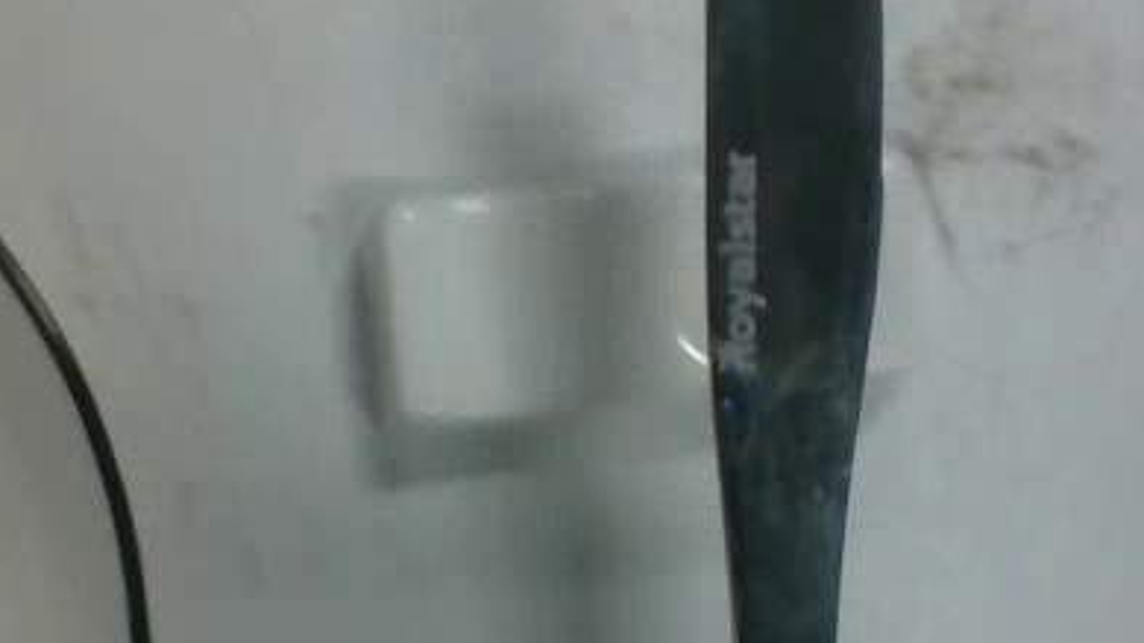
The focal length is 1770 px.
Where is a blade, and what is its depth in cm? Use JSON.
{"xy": [793, 30], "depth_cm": 16.6}
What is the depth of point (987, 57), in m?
0.252
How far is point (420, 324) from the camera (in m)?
0.232
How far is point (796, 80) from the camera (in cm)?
16.6
